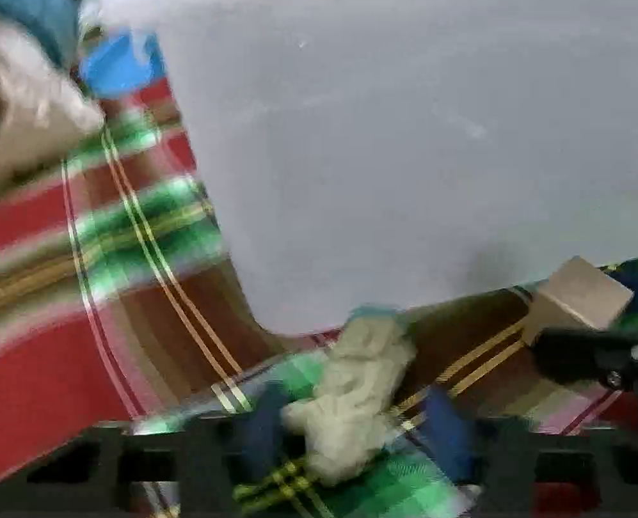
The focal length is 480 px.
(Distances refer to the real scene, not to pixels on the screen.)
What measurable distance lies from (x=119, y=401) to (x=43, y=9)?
1.342ft

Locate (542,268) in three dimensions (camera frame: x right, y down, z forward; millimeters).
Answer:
(91, 3, 181)

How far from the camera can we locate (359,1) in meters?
0.099

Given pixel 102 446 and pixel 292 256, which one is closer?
pixel 102 446

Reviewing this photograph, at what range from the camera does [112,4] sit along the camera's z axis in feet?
0.302

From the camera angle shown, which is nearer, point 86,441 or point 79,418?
point 86,441

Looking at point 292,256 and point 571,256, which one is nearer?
point 292,256

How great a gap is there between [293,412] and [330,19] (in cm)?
11.0

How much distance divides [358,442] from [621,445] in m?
0.077

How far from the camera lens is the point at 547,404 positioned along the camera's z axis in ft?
0.479

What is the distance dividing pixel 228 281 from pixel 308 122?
0.110m

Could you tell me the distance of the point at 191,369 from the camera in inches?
6.96

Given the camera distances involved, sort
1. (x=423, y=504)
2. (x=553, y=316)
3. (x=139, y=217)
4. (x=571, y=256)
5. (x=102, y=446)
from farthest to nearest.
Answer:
1. (x=139, y=217)
2. (x=571, y=256)
3. (x=553, y=316)
4. (x=423, y=504)
5. (x=102, y=446)

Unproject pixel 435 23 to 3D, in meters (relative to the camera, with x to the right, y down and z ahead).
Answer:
(0.028, -0.059, 0.105)

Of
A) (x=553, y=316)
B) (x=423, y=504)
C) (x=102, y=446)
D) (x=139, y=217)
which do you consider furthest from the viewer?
(x=139, y=217)

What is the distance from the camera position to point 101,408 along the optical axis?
6.45 inches

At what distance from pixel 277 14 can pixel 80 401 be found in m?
0.155

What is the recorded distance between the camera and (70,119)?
13.92 inches

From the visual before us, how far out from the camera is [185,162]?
0.311m

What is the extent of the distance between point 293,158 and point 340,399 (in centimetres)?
7.3

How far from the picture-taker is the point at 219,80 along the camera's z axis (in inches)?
4.40

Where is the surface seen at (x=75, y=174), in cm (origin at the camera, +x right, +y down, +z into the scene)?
(-18.5, -6.6, 32.5)

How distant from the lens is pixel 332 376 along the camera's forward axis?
148 millimetres
